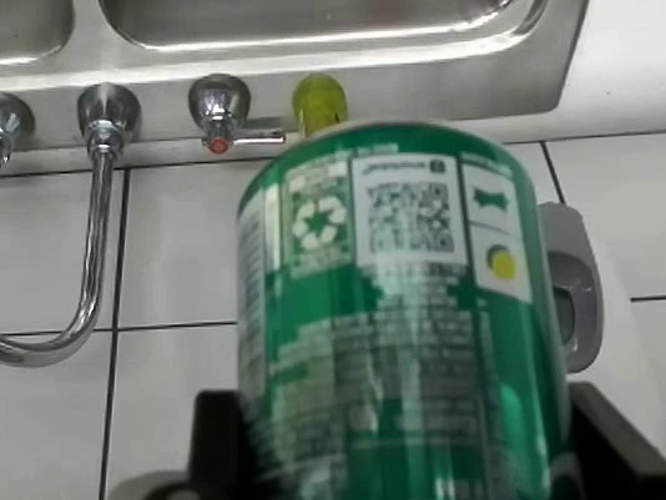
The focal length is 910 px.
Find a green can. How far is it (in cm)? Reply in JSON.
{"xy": [399, 378], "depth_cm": 13.6}
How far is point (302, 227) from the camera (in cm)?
15.2
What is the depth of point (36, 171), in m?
0.91
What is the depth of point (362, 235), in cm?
14.6
